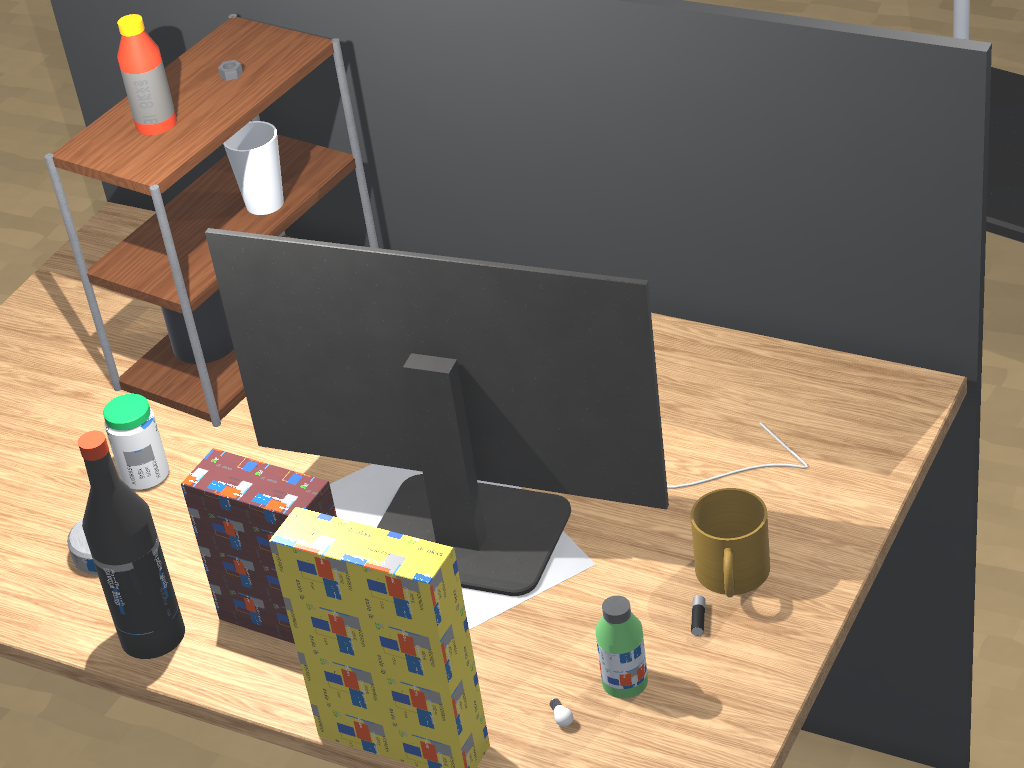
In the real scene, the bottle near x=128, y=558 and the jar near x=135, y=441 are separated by 0.30 meters, point to point.
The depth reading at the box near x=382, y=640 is 2.16 meters.
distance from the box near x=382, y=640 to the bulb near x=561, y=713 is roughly 0.24 meters
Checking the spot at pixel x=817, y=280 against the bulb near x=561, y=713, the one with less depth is the bulb near x=561, y=713.
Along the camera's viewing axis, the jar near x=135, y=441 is 2.63 meters out.
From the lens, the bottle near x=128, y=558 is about 2.36 meters away.
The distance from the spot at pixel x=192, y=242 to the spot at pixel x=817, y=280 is 0.80 meters.
